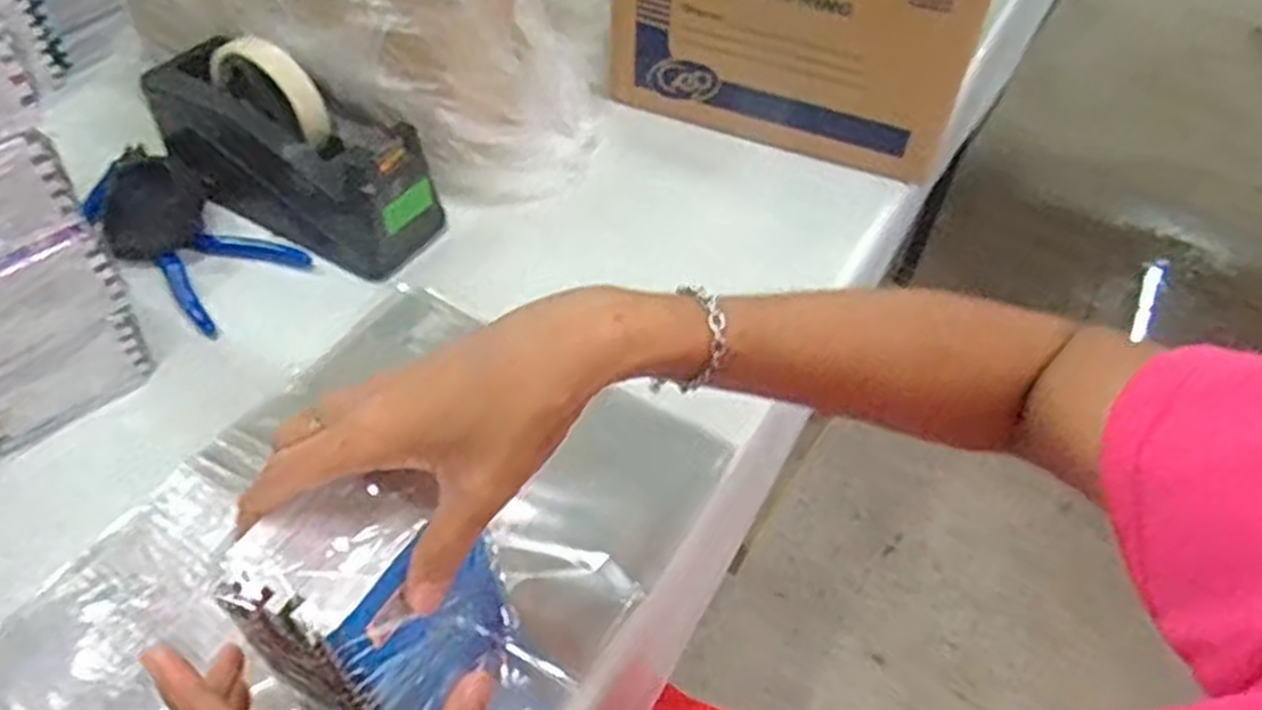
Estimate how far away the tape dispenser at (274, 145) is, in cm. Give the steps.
Endpoints: (150, 68), (437, 238)
Actual size ≈ 23.5 cm
Apparent size = √((437 − 150)² + (238 − 68)²) = 334 px
Focal length ≈ 900 px
Distance from the camera = focal length × actual size ÷ apparent size = 900 × 23.5 ÷ 334 = 63.3 cm
